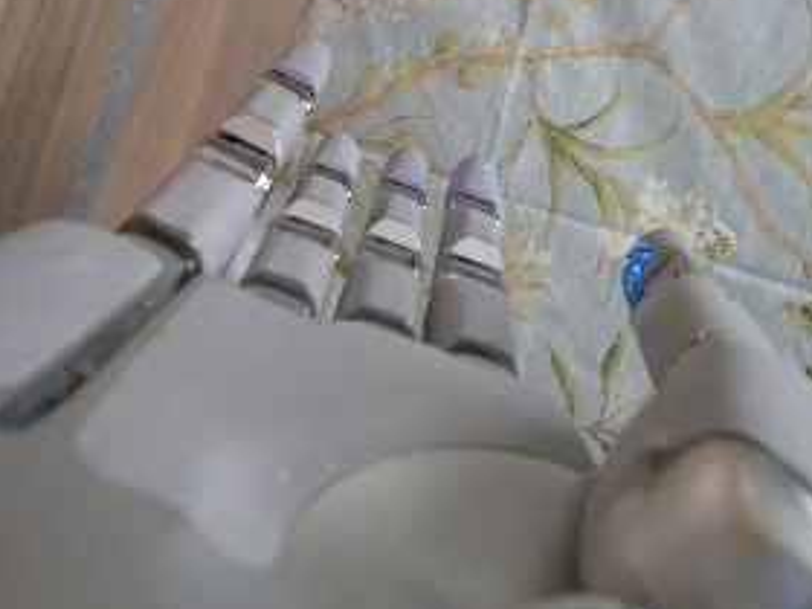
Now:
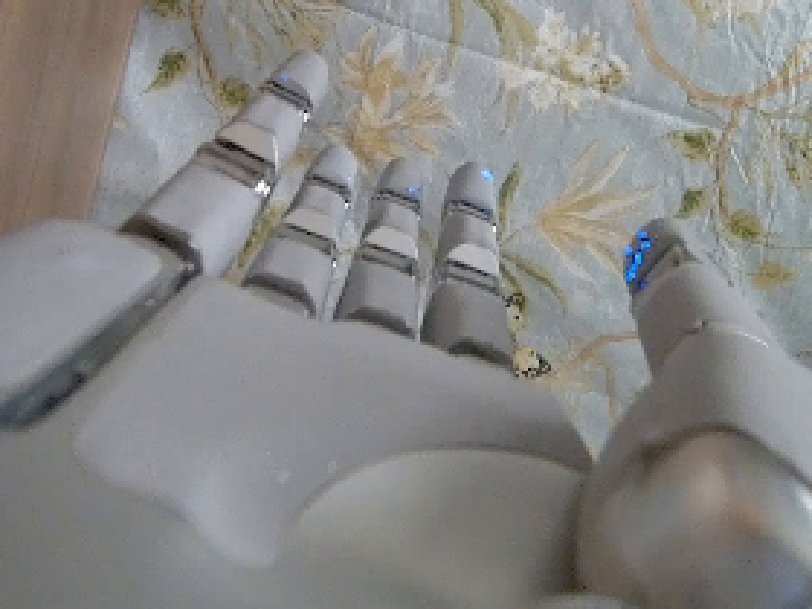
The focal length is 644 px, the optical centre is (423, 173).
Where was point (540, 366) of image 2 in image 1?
hidden
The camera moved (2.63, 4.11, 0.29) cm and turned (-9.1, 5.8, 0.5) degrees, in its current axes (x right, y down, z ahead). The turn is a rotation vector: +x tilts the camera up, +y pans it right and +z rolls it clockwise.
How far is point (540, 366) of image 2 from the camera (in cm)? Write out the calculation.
Match in image 1: hidden, so can't triangulate
Estimated depth ≈ 58.0 cm
